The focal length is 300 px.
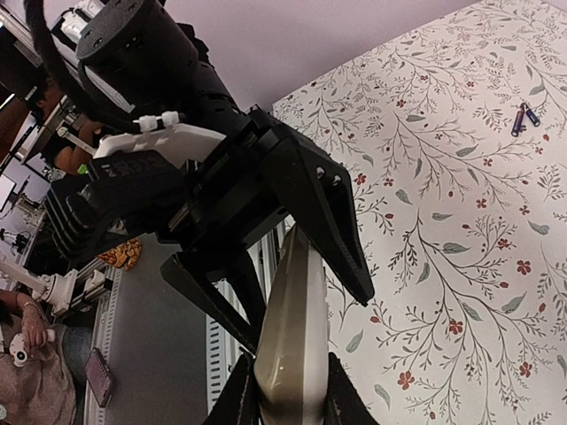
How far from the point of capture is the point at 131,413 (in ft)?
1.40

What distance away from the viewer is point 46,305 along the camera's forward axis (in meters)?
0.78

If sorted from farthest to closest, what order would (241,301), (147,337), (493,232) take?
(147,337) → (493,232) → (241,301)

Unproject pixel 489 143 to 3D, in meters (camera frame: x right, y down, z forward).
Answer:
(0.273, -0.089, 0.332)

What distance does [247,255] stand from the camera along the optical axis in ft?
0.67

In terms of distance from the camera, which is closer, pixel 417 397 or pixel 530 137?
pixel 417 397

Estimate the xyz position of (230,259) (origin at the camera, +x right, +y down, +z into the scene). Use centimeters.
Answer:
(-3.4, 3.2, 19.0)

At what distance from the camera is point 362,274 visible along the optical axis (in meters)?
0.14

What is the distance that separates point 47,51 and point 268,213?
5.71 inches

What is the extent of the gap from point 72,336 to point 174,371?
55.1 cm

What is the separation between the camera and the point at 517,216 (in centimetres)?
26.9

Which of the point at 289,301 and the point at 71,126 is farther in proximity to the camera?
the point at 71,126

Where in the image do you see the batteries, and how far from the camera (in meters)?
(518,122), 0.309 meters

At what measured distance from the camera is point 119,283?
68.4cm

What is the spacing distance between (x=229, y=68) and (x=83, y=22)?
443mm

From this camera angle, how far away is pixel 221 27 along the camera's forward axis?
58.7 centimetres

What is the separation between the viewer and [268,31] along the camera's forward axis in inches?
23.92

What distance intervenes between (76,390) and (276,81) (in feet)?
3.40
